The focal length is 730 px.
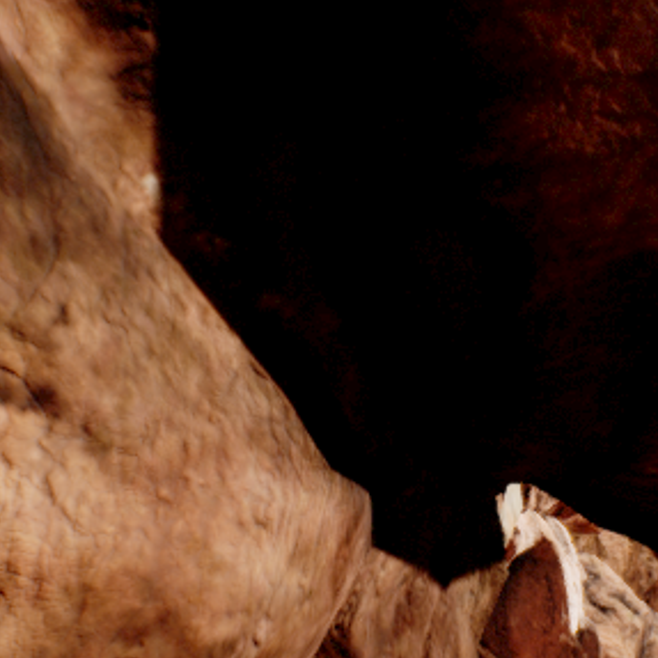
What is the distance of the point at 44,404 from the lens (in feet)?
6.05

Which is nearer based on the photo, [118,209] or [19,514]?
[19,514]

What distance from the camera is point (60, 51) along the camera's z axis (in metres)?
2.04

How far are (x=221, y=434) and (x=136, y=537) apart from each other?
1.43 feet

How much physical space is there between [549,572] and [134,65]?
2284cm

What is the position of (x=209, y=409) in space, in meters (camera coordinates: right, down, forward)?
(-0.35, 0.26, 2.32)

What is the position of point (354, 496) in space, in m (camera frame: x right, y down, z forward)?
(0.12, 0.75, 3.20)

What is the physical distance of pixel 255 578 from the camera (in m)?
2.38

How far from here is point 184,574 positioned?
212 centimetres

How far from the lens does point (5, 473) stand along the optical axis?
5.70ft

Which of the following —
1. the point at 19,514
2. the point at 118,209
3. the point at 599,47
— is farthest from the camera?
the point at 599,47

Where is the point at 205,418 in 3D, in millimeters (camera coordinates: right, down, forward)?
(-363, 284, 2286)

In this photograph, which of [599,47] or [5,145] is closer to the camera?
[5,145]

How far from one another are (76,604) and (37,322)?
0.69 meters

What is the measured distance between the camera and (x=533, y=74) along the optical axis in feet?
8.08

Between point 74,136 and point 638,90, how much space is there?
1.85 m

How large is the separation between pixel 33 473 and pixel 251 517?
2.50 ft

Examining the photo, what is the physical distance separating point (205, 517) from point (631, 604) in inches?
1367

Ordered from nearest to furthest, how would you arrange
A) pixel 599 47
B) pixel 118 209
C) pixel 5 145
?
pixel 5 145
pixel 118 209
pixel 599 47

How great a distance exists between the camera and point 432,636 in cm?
483

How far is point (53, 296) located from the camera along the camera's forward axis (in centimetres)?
193

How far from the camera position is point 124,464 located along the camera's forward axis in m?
2.01
